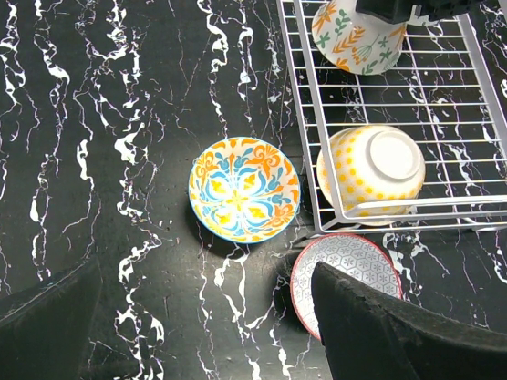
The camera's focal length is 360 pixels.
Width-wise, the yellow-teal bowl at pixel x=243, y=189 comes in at 12.1 cm.
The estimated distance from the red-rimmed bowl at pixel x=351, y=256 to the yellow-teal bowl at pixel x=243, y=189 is 14.5 cm.
